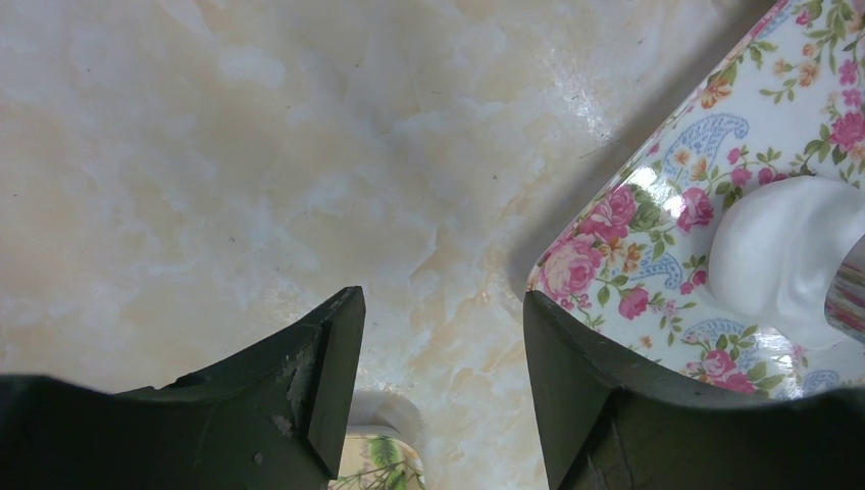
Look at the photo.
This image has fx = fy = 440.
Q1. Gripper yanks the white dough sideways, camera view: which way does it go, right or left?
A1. Left.

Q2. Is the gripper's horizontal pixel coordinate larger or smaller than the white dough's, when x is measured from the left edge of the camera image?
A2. Smaller.

